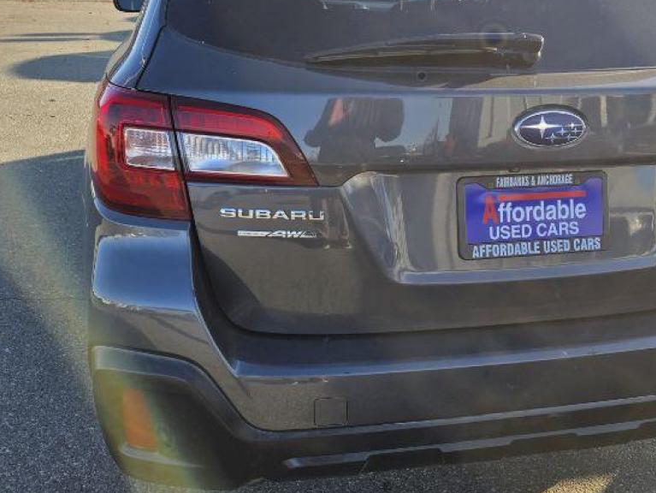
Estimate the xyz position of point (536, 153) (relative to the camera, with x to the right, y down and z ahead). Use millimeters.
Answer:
(472, -209, 1824)

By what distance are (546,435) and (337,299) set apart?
603 mm

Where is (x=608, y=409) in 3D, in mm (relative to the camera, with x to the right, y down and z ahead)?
(673, 392, 1954)

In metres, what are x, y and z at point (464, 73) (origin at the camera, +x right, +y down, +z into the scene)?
(0.31, -0.39, 1.82)

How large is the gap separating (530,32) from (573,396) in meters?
0.87

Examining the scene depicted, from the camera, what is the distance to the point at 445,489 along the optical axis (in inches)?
104

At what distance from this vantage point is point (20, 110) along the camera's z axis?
7829 mm

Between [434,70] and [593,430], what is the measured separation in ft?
3.10

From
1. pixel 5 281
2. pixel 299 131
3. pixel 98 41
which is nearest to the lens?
pixel 299 131

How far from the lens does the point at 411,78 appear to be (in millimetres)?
1810

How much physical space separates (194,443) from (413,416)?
19.4 inches

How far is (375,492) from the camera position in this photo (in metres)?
2.66

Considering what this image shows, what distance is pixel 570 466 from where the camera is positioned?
2715 millimetres

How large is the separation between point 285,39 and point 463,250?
0.62 meters

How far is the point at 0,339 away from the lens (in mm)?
3661

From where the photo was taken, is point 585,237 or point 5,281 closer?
point 585,237

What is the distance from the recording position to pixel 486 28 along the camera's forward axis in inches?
75.1

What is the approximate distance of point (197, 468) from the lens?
198 centimetres

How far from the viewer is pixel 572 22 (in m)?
1.94

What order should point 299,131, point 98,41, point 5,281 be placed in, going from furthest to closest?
point 98,41 > point 5,281 > point 299,131

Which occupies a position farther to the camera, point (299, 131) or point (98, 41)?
point (98, 41)

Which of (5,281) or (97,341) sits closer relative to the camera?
(97,341)

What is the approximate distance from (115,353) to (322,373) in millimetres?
464
